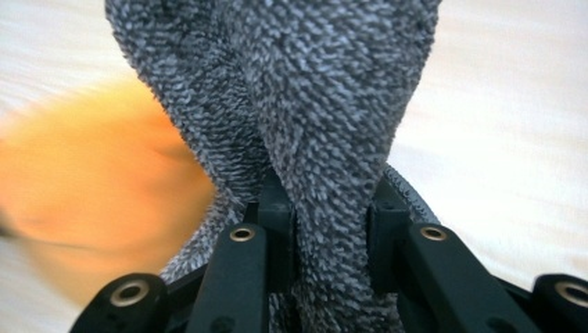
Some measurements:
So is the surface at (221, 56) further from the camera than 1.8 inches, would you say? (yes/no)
yes
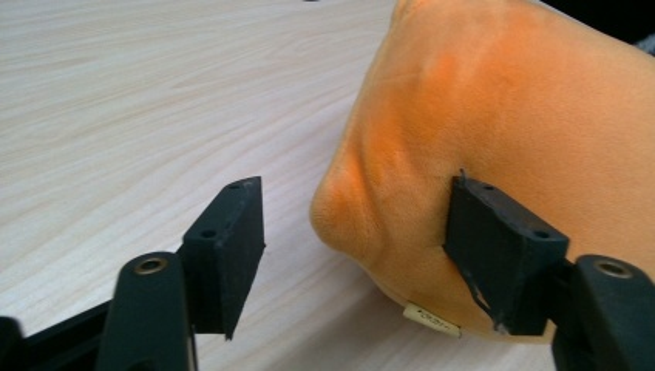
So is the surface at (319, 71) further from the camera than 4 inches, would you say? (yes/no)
yes
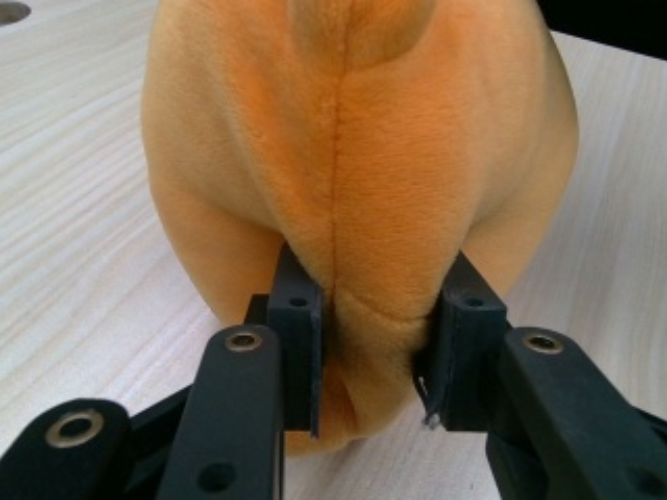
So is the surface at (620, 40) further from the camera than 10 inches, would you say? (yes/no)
yes
